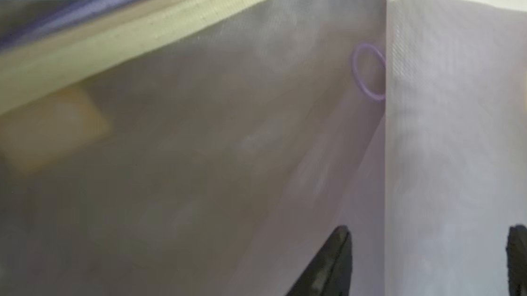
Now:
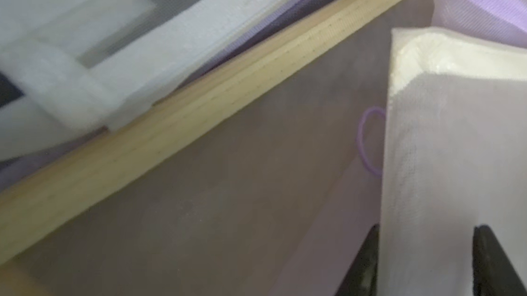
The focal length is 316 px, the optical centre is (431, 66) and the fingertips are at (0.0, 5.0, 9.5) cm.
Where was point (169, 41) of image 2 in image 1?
out of view
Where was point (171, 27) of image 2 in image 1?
out of view
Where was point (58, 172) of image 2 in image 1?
[122, 15]
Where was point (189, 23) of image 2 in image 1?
out of view
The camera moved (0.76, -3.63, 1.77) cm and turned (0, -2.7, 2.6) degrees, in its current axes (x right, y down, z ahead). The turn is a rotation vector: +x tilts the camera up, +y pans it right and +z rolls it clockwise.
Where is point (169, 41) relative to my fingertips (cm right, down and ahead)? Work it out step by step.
Match in image 1: out of view, so can't triangulate
Estimated depth ≈ 9.2 cm
Right of the camera = (x - centre x) × depth / focal length = (169 - 431) × 9.2 / 316 = -7.6 cm
Down from the camera = (y - centre y) × depth / focal length = (41 - 66) × 9.2 / 316 = -0.7 cm
Offset = (right, down, depth) - fingertips = (-7.6, -0.7, 9.2) - (0.0, 5.0, 9.5) = (-7.6, -5.7, -0.3) cm
Between the fingers? no
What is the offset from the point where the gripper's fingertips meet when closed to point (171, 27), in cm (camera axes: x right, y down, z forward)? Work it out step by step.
Match in image 1: out of view, so can't triangulate
Estimated depth ≈ 9.2 cm
Right of the camera = (x - centre x) × depth / focal length = (171 - 431) × 9.2 / 316 = -7.6 cm
Down from the camera = (y - centre y) × depth / focal length = (27 - 66) × 9.2 / 316 = -1.1 cm
Offset = (right, down, depth) - fingertips = (-7.6, -1.1, 9.2) - (0.0, 5.0, 9.5) = (-7.6, -6.1, -0.3) cm
Between the fingers? no
